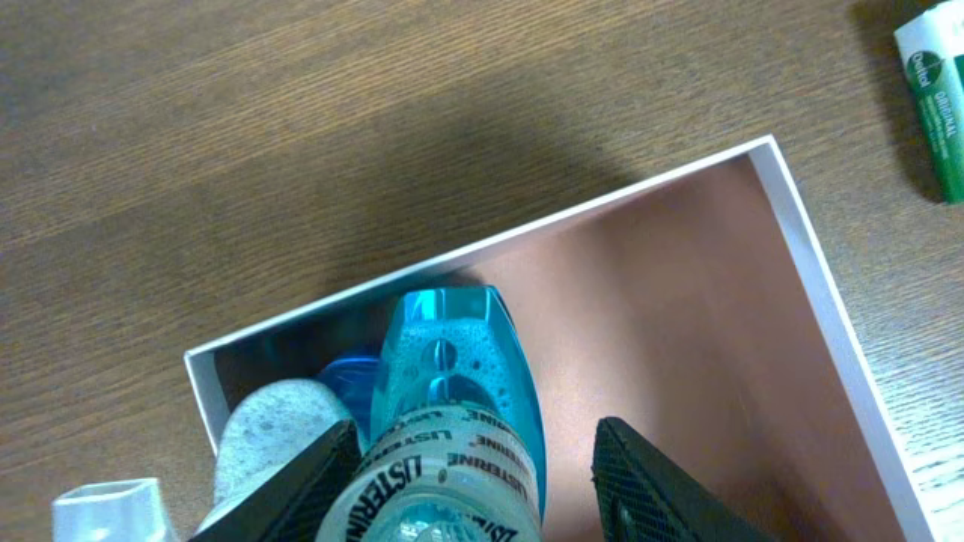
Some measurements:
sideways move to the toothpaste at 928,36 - right by 0.199 m
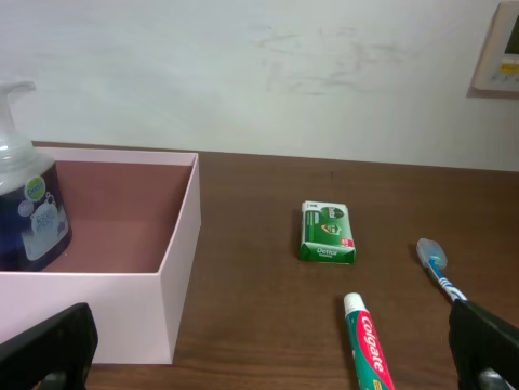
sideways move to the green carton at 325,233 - right by 0.065 m
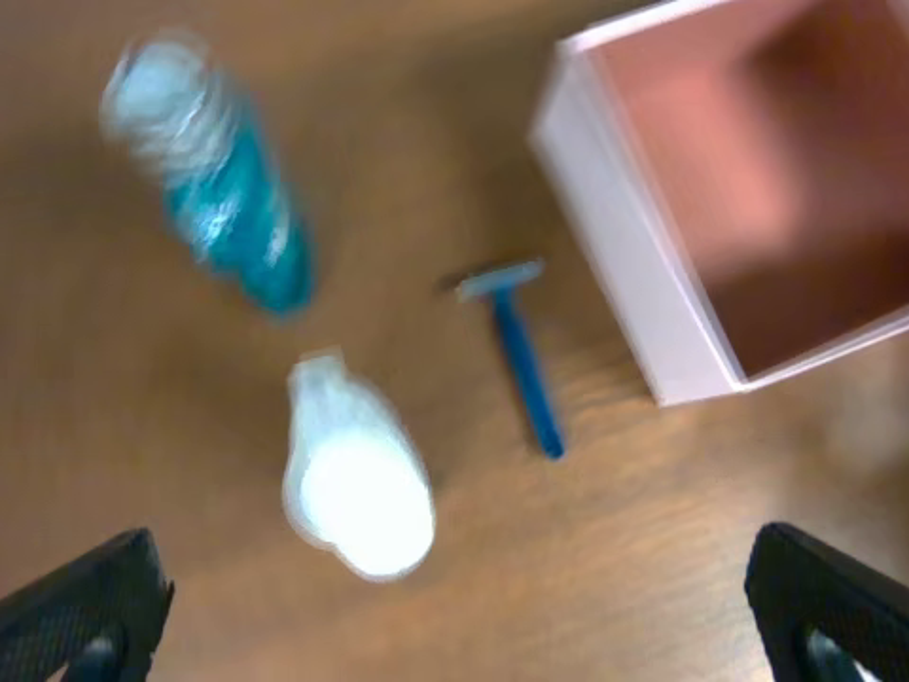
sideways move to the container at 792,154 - right by 0.217 m
